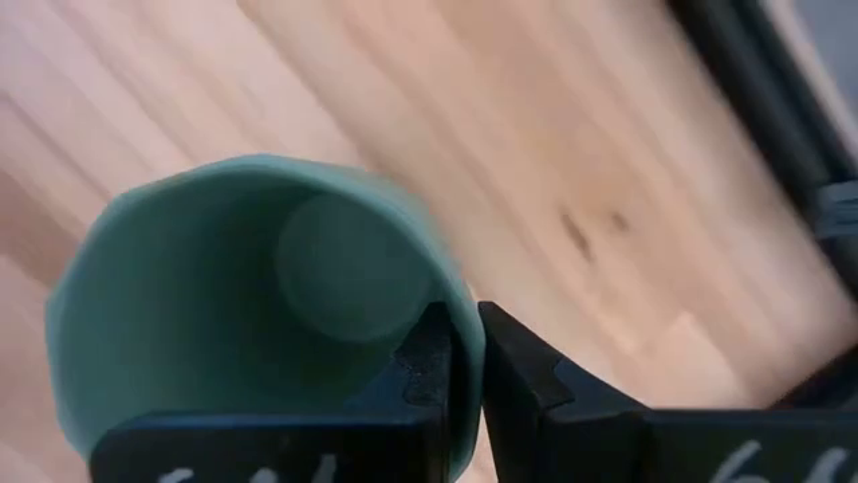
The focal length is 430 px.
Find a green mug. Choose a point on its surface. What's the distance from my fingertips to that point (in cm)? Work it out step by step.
Where the fingertips would meet: at (467, 316), depth ≈ 10.9 cm
Green mug: at (258, 273), depth ≈ 15.6 cm
Forward = object depth − fingertip depth = 15.6 − 10.9 = 4.7 cm
Right of the fingertips ≈ -7.1 cm
Down from the fingertips ≈ -0.8 cm
Distance = √(forward² + right² + down²) = √(4.7² + (-7.1)² + (-0.8)²) = 8.6 cm
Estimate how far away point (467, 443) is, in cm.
8.6
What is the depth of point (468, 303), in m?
0.085
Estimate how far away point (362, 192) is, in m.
0.088
